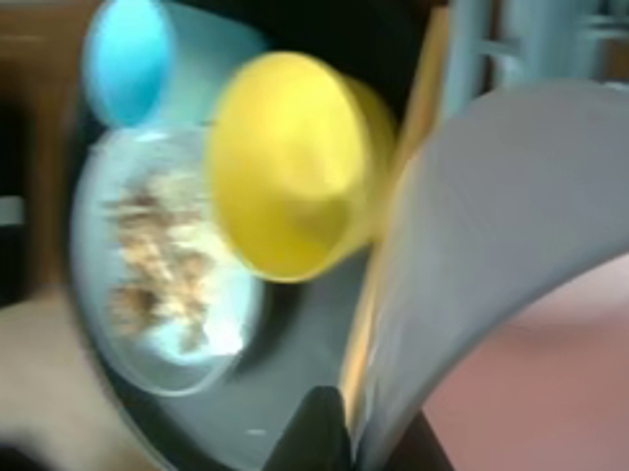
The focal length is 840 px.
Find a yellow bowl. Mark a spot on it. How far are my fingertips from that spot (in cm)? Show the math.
Where the fingertips would meet: pixel (357, 432), depth ≈ 9.5 cm
Yellow bowl: pixel (300, 140), depth ≈ 48.7 cm
Ahead = object depth - fingertip depth = 48.7 - 9.5 = 39.2 cm
Right of the fingertips ≈ -3.4 cm
Down from the fingertips ≈ -2.6 cm
Straight-line distance = √(ahead² + right² + down²) = √(39.2² + (-3.4)² + (-2.6)²) = 39.4 cm
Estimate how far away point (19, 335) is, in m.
0.70
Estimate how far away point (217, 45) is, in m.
0.47
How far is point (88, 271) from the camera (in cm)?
60.1
